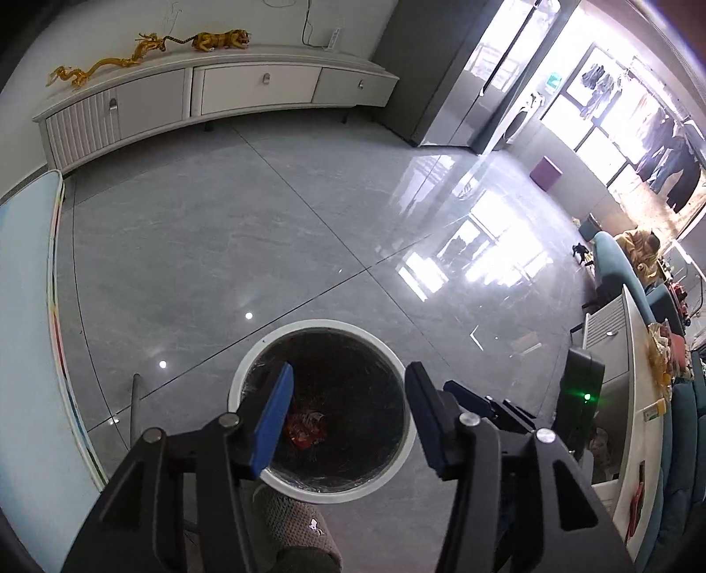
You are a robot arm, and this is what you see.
3D dist the round white trash bin seen at (388, 352) to the point at (154, 302) (inches) = 22.3
the point at (500, 110) depth from viewpoint (inches) = 62.7
distance between the red crumpled wrapper seen at (306, 427) and the point at (489, 157) (inches) = 108.5
depth of the white TV cabinet seen at (220, 92) (inches) = 29.7
depth to the red crumpled wrapper seen at (306, 427) (inches) = 18.2
the point at (489, 157) distance to camera (inches) = 84.7
closer to camera (the round white trash bin seen at (388, 352) vs the point at (565, 333)) = round white trash bin seen at (388, 352)
closer: the point at (511, 167) or the point at (355, 324) = point at (355, 324)
